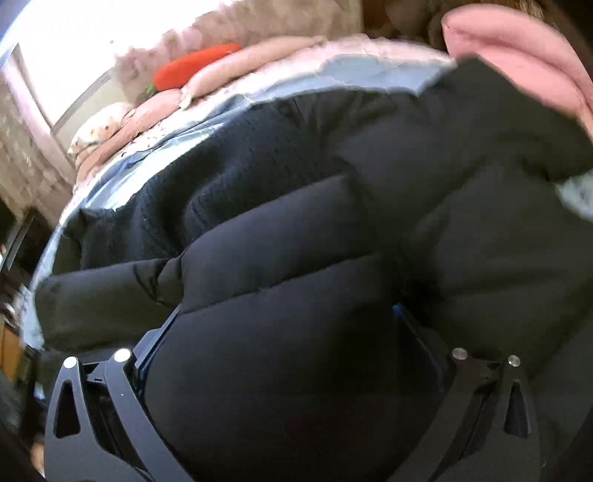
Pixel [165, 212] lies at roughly 191 millimetres from the camera.
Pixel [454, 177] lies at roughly 113 millimetres from the camera.
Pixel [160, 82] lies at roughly 801 millimetres from the camera.
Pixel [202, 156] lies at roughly 204 millimetres from the camera.
